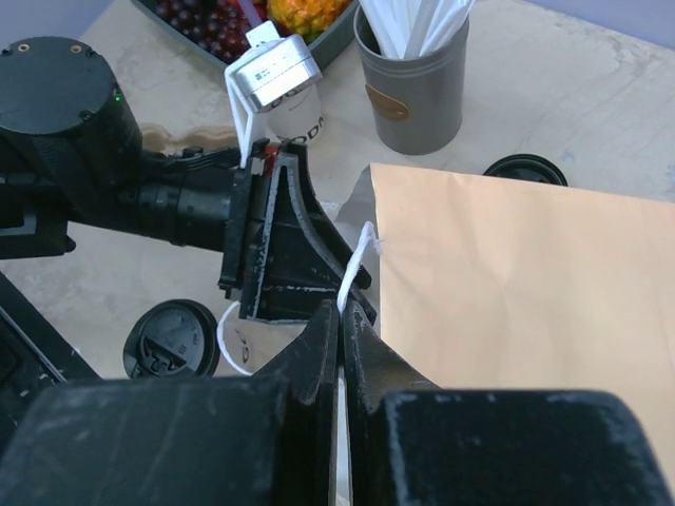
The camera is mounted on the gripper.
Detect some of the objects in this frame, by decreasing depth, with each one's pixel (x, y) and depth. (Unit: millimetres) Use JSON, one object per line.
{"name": "red grape bunch", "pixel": [220, 30], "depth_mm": 581}
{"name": "black cup lid", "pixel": [533, 168], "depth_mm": 447}
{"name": "gray cup", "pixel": [417, 103], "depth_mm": 411}
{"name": "white plastic straw", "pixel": [388, 51], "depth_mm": 406}
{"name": "white plastic straw", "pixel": [401, 39], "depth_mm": 403}
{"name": "black cup lid", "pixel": [175, 338], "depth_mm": 363}
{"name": "white plastic straw", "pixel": [415, 33], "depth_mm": 329}
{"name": "white plastic straw", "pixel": [454, 18], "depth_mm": 311}

